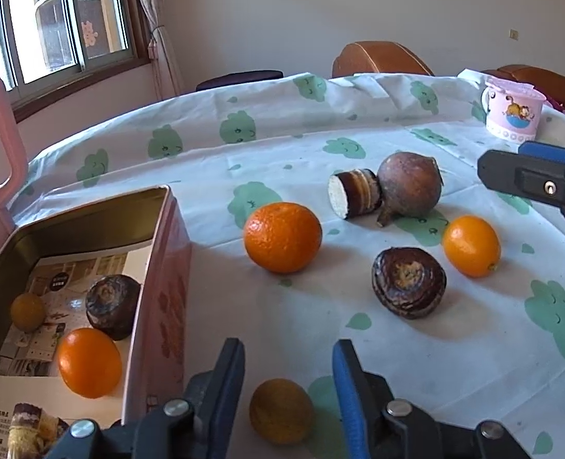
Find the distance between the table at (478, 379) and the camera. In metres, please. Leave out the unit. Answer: 0.116
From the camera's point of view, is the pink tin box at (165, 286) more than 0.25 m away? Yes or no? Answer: No.
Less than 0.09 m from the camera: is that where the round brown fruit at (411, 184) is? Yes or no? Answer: No.
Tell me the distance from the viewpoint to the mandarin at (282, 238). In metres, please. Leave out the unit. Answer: 0.174
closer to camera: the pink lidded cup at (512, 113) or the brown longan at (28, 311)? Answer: brown longan
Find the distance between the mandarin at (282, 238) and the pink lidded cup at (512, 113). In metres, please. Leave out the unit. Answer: 0.416
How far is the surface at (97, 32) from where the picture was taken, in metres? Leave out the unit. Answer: 1.475
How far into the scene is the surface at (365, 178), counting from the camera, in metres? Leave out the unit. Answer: 0.219
